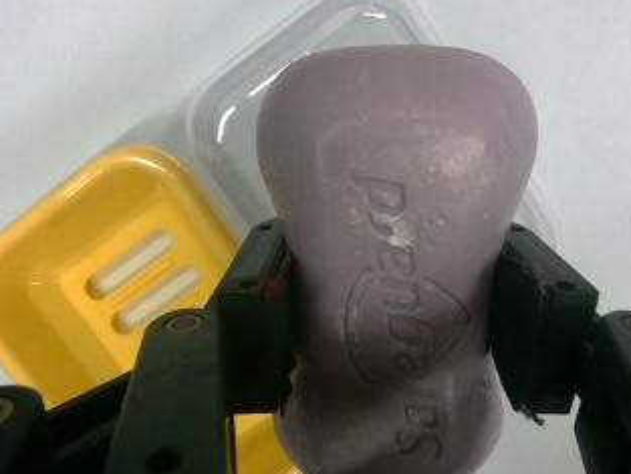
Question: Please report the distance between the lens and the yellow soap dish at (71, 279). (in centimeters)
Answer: 18.2 centimeters

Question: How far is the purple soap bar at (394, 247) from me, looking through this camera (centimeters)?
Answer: 7.1 centimeters

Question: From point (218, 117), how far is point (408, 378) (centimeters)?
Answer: 13.6 centimeters

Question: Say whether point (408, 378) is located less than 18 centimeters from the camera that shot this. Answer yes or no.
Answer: yes

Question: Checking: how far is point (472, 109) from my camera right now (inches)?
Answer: 2.6 inches

